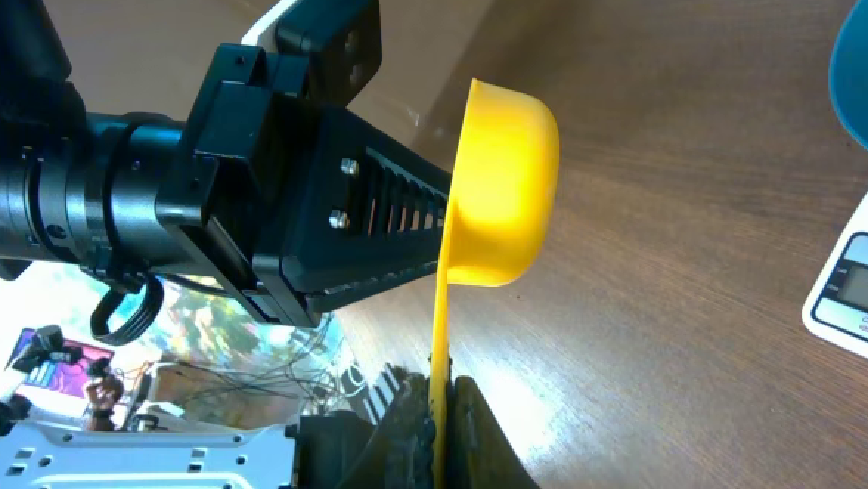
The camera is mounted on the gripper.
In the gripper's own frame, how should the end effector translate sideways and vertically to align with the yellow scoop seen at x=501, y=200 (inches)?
0.6 right, 0.9 up
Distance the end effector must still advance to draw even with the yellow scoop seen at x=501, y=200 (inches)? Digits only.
1.9
